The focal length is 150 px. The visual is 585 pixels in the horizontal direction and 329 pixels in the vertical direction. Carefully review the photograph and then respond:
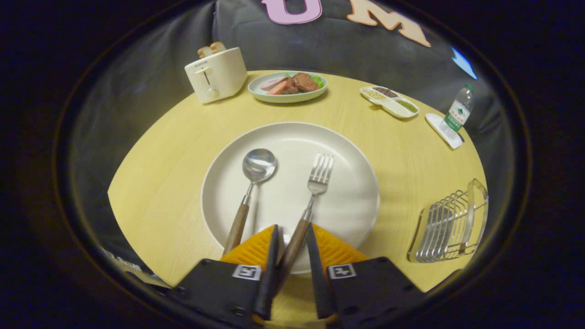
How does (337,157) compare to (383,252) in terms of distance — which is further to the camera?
(337,157)

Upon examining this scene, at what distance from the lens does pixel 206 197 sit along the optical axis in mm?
161

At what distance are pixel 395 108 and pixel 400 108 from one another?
2.1 cm

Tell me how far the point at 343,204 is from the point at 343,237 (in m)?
0.05

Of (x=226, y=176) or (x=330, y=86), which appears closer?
(x=226, y=176)

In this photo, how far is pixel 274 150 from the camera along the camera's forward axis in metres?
0.22

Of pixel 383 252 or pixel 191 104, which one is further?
pixel 191 104

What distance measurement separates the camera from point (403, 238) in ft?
0.46

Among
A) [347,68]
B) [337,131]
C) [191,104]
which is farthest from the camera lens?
[347,68]

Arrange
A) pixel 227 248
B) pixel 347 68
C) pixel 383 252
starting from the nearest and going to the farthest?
1. pixel 227 248
2. pixel 383 252
3. pixel 347 68

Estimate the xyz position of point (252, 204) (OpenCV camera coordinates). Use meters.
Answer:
(-0.053, 0.049, 0.177)

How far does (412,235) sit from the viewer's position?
0.463 ft

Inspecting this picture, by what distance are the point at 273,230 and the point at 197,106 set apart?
0.47 meters

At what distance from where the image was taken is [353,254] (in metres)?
0.09

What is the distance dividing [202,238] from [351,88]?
1.783 feet

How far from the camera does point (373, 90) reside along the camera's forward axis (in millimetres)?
341

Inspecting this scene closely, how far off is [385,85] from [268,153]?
1.972ft

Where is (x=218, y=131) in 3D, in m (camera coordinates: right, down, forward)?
(-0.157, -0.092, 0.268)

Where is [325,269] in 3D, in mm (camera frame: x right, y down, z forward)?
(18, 68, 70)

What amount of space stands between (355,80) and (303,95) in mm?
314

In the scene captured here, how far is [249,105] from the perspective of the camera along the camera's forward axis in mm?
319

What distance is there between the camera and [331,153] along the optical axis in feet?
0.70

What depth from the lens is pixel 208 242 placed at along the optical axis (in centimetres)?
14.9
